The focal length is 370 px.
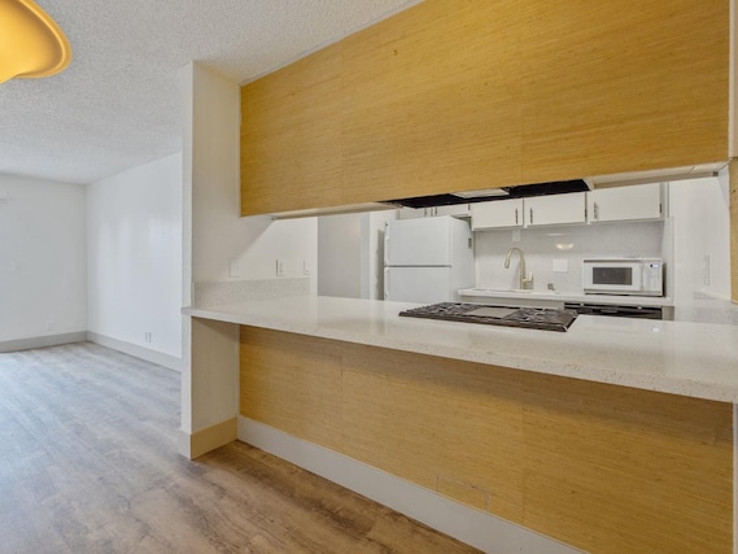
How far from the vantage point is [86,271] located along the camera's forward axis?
5.63 m

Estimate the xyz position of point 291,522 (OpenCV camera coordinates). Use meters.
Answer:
(-0.37, 1.15, 1.72)

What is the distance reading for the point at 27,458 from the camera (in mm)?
2239

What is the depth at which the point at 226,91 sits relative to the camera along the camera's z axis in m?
2.41

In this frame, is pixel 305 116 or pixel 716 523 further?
pixel 305 116

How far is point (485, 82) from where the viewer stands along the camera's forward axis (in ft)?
4.98

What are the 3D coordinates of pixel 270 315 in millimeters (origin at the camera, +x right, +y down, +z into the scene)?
(-499, 196, 1835)

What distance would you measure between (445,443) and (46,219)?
6331mm

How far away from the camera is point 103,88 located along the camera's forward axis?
8.16 ft

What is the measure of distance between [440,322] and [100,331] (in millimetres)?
5727

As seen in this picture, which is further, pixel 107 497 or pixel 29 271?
pixel 29 271

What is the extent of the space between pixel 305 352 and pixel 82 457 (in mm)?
1592

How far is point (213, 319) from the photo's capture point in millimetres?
2265

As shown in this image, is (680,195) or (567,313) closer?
(567,313)

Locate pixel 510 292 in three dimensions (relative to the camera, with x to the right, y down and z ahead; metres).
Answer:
(1.39, 0.15, 3.71)

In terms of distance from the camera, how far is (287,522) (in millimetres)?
1716

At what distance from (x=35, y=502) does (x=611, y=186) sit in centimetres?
310

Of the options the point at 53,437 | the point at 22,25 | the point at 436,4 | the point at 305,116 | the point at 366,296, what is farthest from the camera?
the point at 366,296

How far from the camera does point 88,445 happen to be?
242 centimetres

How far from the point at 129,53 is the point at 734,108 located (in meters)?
2.76

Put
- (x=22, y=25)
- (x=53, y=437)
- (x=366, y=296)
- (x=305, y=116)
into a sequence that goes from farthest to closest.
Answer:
(x=366, y=296) > (x=53, y=437) > (x=305, y=116) > (x=22, y=25)

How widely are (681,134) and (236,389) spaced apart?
2.62 metres

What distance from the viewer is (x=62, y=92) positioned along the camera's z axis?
252 centimetres
